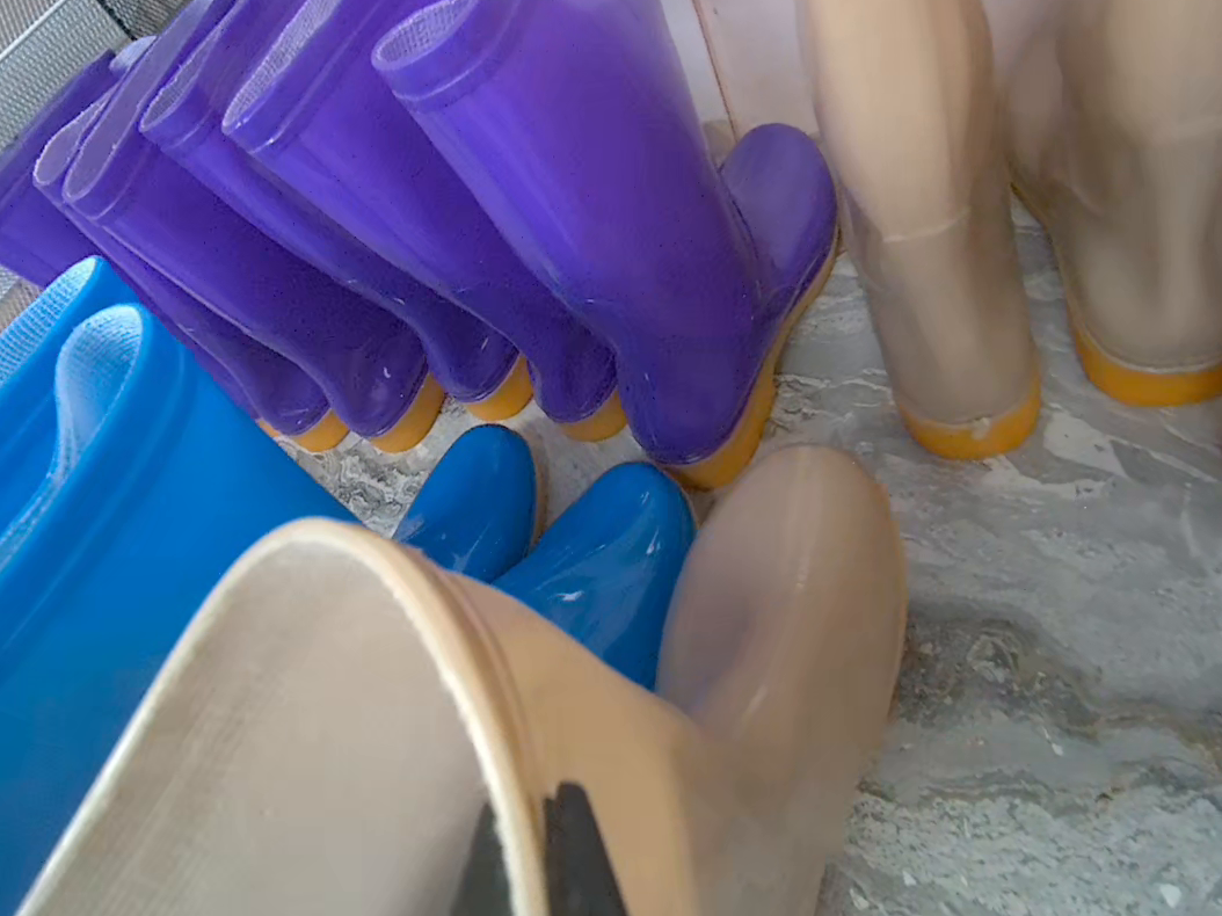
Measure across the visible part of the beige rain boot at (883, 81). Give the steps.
True size ≈ 4.9 cm
Endpoints: (816, 93), (991, 62)
Size in the image = √((991 - 816)² + (93 - 62)²) = 178 px
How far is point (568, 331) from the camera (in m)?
0.42
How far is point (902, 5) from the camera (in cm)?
19.7
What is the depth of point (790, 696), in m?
0.24
